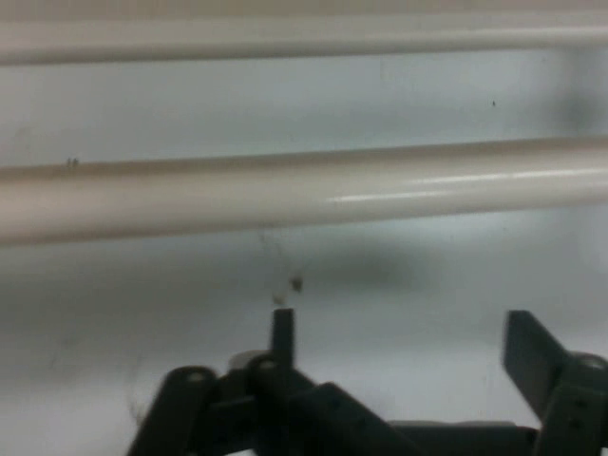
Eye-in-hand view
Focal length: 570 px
Input: Roughly how far is the spot at <324, 75> from the spot at <308, 102> in the actual scene (cm)?
Output: About 1.5 centimetres
Input: How far apart, point to point, are the spot at <136, 118> and the spot at <246, 86> (cm)?
Output: About 5.5 centimetres
Input: camera to the spot at <324, 75> distance pls
Give it in cm.
Output: About 28.7 centimetres
Input: What's the camera depth reading for the spot at <136, 118> (cm)?
Output: About 27.7 centimetres
Input: What distance separates the spot at <149, 281> from the camera (cm)?
Output: About 27.6 centimetres
